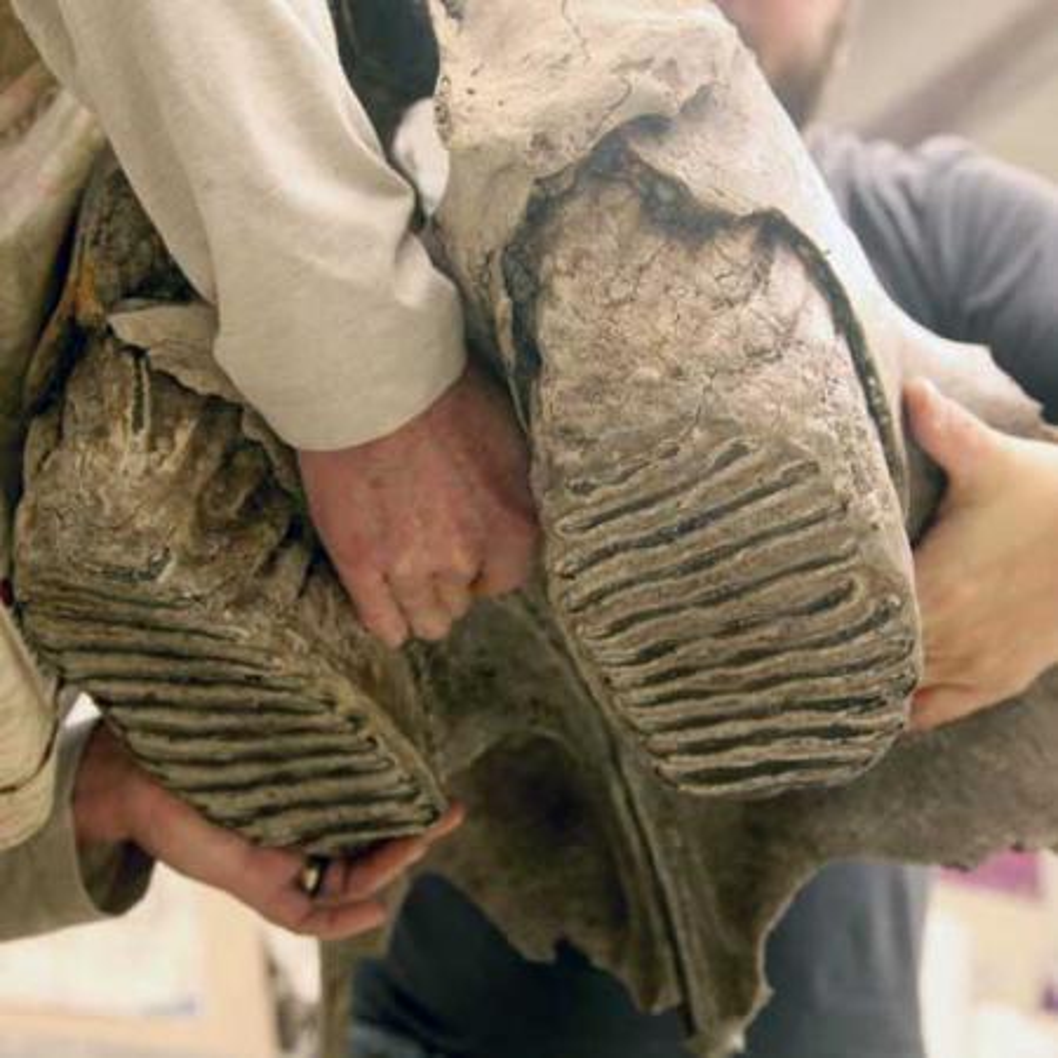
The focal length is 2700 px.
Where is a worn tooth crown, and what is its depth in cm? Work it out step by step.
Pixel: (210, 617)
Endpoints: (64, 396), (370, 842)
Size in pixels = sqrt((370 - 64)**2 + (842 - 396)**2) = 541 px
Physical size ~ 19.0 cm
Distance from the camera = focal length * physical size / size in pixels = 2700 * 19.0 / 541 = 94.8 cm
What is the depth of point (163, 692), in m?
0.96
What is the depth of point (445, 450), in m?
0.91
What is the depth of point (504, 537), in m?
0.93
